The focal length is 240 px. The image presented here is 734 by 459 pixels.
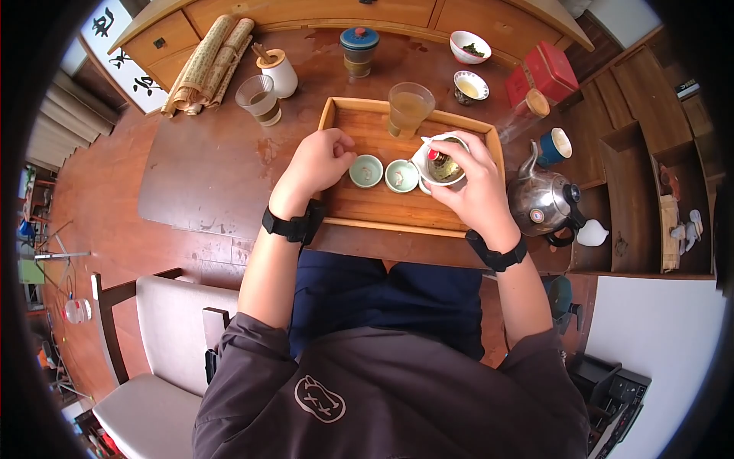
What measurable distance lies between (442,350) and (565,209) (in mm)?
347

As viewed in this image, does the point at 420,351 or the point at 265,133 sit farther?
the point at 265,133

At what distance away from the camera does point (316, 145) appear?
296mm

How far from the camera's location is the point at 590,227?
1205 mm

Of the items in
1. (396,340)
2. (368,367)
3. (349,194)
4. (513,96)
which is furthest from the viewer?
(513,96)

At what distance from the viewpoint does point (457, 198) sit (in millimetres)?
298

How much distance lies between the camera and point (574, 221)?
0.321m

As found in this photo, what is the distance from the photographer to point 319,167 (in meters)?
0.291

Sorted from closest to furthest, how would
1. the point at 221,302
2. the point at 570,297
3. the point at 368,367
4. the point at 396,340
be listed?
the point at 368,367 → the point at 396,340 → the point at 221,302 → the point at 570,297

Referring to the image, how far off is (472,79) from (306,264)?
58.0cm

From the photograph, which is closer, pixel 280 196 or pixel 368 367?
pixel 280 196

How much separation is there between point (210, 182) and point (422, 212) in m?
0.443

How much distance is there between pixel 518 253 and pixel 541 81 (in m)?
0.428

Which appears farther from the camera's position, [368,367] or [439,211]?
[439,211]

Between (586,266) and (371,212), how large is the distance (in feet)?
6.294

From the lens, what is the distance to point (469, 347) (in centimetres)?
47.7

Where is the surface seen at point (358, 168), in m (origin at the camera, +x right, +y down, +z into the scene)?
(-0.029, -0.123, 0.406)

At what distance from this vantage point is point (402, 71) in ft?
1.490

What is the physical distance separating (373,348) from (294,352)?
20.5 cm

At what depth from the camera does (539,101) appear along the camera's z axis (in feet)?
1.002

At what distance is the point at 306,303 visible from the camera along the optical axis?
0.462 m

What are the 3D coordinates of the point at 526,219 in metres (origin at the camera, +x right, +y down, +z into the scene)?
(0.296, -0.034, 0.387)

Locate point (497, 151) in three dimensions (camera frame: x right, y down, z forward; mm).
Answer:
(250, -175, 410)
